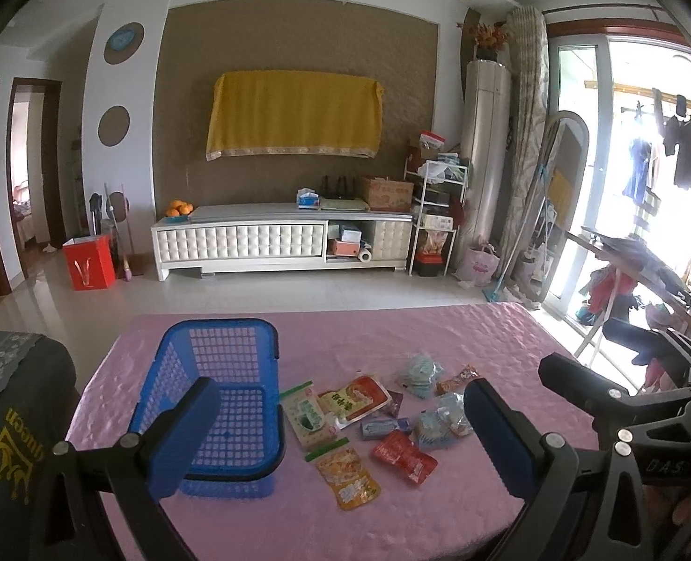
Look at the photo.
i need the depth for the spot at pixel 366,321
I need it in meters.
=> 0.682
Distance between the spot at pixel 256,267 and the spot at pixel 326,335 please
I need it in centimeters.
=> 127.4
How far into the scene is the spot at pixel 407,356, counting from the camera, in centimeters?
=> 57.3
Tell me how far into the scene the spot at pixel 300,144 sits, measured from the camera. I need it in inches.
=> 68.7
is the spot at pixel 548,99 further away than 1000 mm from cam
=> Yes.
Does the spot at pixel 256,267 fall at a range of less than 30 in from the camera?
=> No.
